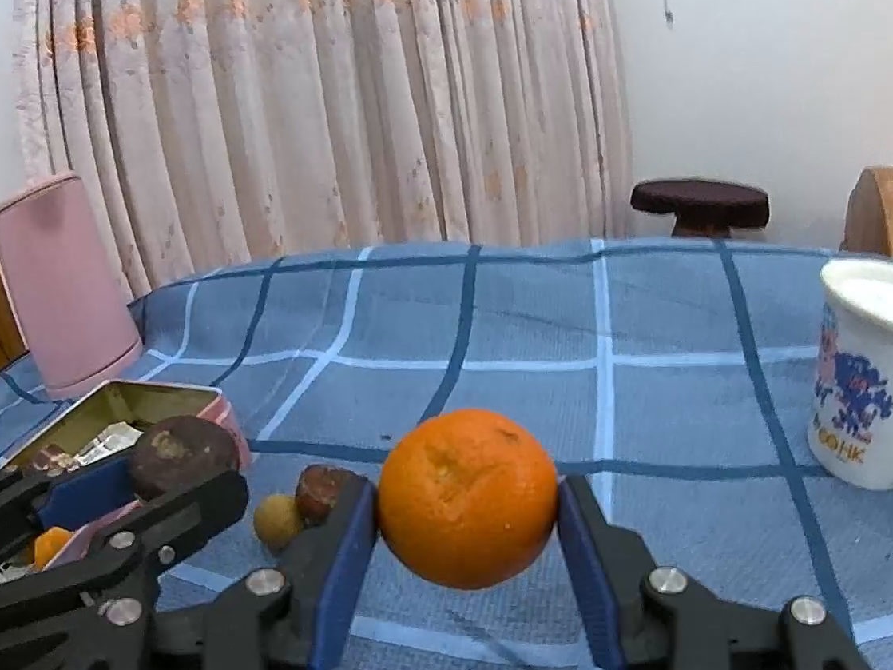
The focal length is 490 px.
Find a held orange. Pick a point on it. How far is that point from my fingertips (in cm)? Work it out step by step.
Where the fingertips would meet: at (467, 500), depth ≈ 12.9 cm
Held orange: at (469, 498), depth ≈ 10.4 cm
Forward = object depth - fingertip depth = 10.4 - 12.9 = -2.5 cm
Right of the fingertips ≈ 0.0 cm
Down from the fingertips ≈ -0.8 cm
Straight-line distance = sqrt(forward^2 + right^2 + down^2) = sqrt((-2.5)^2 + 0.0^2 + (-0.8)^2) = 2.6 cm
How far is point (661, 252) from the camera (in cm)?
34.8
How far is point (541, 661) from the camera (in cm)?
14.9
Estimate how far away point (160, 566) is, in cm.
9.9
